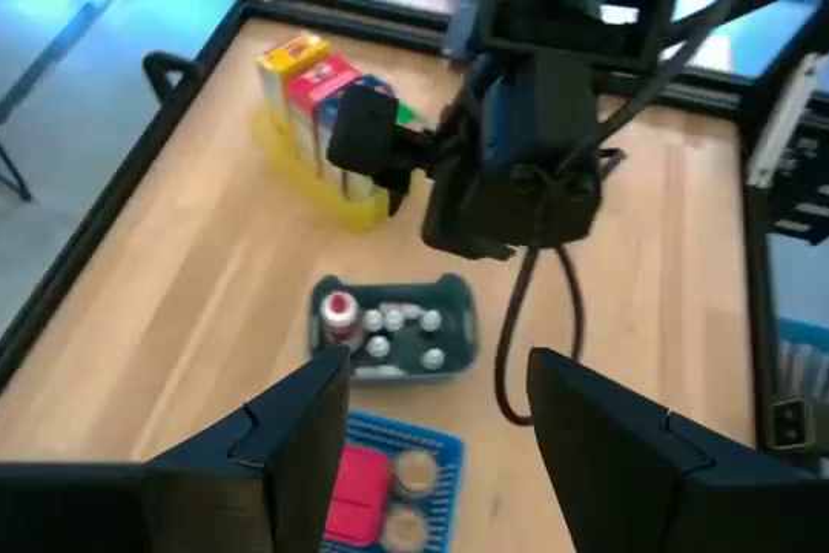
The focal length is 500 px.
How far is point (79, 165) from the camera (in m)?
1.664
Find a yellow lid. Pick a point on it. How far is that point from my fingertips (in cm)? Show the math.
Where the fingertips would meet: at (437, 368), depth ≈ 11.0 cm
Yellow lid: at (289, 59), depth ≈ 51.7 cm
Forward = object depth − fingertip depth = 51.7 − 11.0 = 40.7 cm
Right of the fingertips ≈ -11.7 cm
Down from the fingertips ≈ -25.1 cm
Distance = √(forward² + right² + down²) = √(40.7² + (-11.7)² + (-25.1)²) = 49.2 cm
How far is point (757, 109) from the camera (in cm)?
64.3
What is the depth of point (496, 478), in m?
0.454
